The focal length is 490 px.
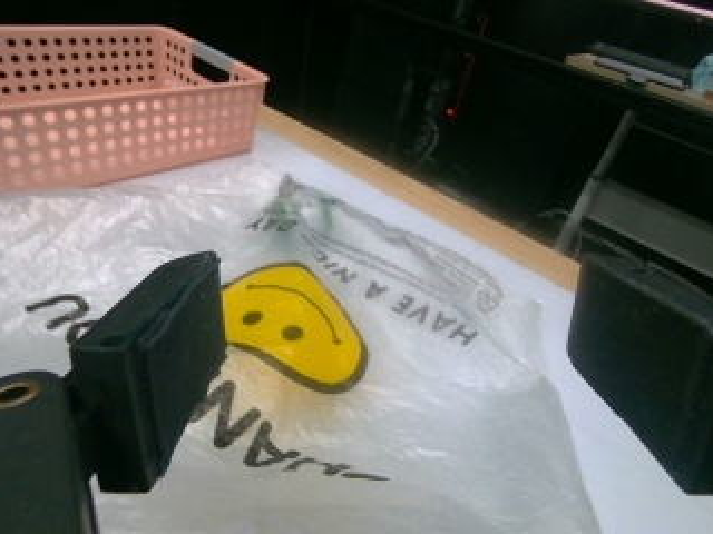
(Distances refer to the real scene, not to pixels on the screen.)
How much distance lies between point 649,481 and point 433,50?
6.019 ft

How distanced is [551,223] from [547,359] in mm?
1544

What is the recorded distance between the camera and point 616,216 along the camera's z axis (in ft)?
5.23

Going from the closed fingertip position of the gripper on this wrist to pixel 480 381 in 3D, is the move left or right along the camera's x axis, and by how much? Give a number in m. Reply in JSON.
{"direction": "right", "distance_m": 0.073}

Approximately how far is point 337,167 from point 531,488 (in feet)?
1.31

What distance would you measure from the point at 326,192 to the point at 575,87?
2.569 feet

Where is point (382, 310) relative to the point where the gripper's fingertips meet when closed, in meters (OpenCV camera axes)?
(0.010, 0.025, 0.242)

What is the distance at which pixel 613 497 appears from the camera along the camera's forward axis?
0.905 feet

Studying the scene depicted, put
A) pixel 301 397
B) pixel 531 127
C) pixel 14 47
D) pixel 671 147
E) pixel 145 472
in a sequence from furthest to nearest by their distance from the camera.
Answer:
pixel 531 127 → pixel 671 147 → pixel 14 47 → pixel 301 397 → pixel 145 472

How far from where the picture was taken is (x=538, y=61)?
1050 mm

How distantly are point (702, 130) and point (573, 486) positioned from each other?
3.035 ft

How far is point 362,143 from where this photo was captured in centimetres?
174.1

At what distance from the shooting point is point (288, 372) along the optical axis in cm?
28.5

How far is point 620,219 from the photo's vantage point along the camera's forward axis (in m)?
1.59

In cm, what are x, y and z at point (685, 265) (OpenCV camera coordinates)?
(105.1, -0.4, 153.4)

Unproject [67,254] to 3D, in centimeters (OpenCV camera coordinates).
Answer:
(-21.1, -0.9, 35.3)

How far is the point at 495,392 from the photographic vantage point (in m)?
0.32

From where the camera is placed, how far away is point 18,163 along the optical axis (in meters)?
0.38

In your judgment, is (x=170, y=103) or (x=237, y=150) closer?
(x=170, y=103)

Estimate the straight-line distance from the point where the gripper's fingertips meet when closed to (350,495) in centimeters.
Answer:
17.4

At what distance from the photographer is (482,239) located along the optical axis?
1.730 ft

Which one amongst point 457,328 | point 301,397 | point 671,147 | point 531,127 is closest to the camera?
point 301,397

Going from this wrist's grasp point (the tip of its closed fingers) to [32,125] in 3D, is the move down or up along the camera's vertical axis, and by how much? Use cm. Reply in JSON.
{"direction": "up", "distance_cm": 11.4}

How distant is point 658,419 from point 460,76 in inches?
84.49

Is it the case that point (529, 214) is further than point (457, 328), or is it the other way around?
point (529, 214)

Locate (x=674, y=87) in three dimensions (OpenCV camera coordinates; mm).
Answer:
(709, -401, 1069)

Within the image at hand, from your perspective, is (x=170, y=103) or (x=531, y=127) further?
(x=531, y=127)
